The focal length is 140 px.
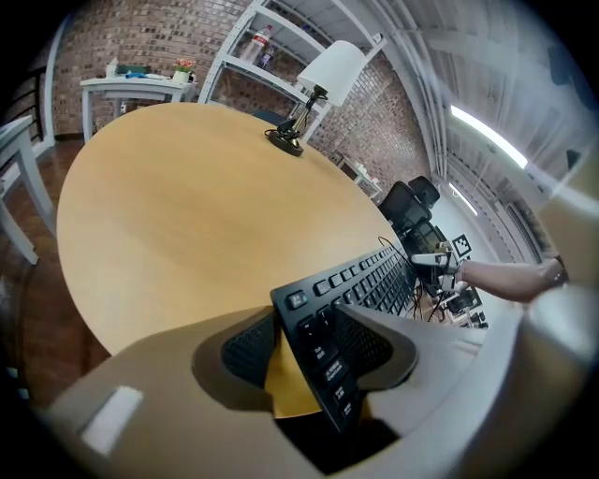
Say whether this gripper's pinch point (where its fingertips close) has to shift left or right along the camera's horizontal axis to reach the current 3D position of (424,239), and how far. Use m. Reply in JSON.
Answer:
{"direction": "right", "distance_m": 1.548}

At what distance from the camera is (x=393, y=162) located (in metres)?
2.745

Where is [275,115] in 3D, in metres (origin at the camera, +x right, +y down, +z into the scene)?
(-0.208, -0.932, 0.879)

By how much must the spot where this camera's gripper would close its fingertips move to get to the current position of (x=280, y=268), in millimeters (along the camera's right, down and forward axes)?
(-29, -23, 22)

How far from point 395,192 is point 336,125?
135.3cm

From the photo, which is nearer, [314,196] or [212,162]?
[212,162]

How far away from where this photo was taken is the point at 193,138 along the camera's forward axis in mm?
189

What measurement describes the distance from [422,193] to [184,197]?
5.366 ft

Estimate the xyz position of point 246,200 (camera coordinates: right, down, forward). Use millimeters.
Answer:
(-71, -46, 170)

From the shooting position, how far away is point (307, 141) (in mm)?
1848

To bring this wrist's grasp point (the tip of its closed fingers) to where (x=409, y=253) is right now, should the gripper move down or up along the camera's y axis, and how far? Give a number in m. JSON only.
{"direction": "down", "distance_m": 0.172}

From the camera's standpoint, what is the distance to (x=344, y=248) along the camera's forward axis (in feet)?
0.741

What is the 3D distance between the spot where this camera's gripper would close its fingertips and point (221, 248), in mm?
89

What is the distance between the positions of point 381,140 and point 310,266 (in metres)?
3.103

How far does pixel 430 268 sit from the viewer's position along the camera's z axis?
310mm

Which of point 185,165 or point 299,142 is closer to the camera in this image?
point 185,165

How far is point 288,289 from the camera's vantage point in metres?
0.096

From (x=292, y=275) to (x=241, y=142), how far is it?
32.5 centimetres

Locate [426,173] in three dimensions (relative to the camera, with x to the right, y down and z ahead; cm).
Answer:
(408.1, -209.5, 356.1)

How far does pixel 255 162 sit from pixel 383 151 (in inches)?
124.97

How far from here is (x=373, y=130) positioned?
1.945 m

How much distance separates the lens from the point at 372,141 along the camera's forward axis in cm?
213.7

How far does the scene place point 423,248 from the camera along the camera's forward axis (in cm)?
150.1

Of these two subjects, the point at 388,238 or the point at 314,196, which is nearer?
the point at 314,196

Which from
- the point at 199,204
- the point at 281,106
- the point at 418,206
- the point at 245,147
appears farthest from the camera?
the point at 281,106

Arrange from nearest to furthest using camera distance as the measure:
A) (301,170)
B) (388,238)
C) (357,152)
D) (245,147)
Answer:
(245,147) → (301,170) → (388,238) → (357,152)

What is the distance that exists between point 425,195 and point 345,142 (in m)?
1.580
